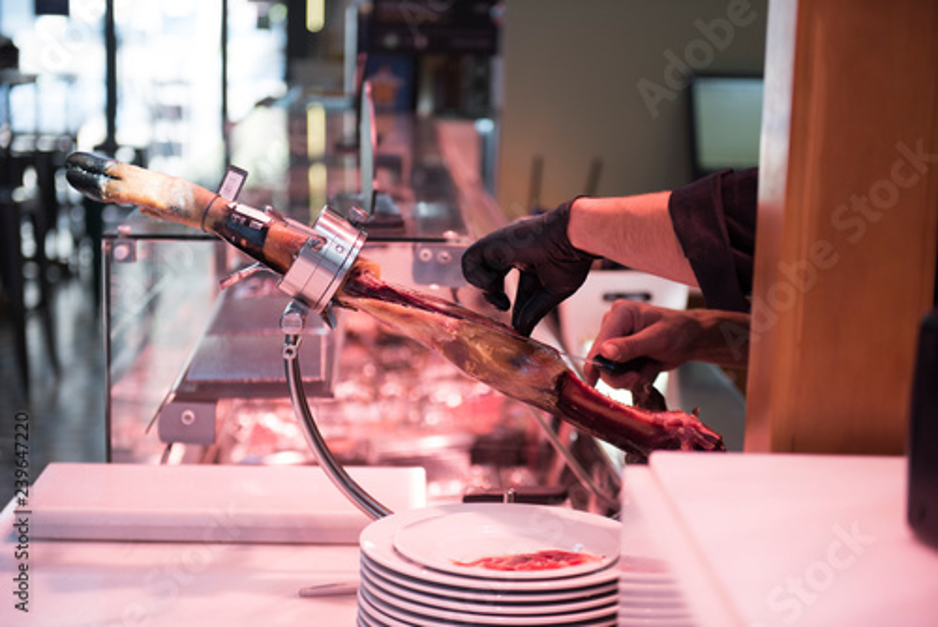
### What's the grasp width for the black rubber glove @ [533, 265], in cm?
11.1 cm wide.

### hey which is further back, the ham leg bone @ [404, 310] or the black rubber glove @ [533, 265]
It would be the black rubber glove.

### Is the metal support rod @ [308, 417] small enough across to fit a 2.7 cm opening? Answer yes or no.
yes

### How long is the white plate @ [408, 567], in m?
I'd put the white plate @ [408, 567] at 0.227 m.

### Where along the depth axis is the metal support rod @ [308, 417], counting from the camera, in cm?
Roughly 173.2 cm from the viewpoint.

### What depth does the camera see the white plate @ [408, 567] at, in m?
About 1.502 m.

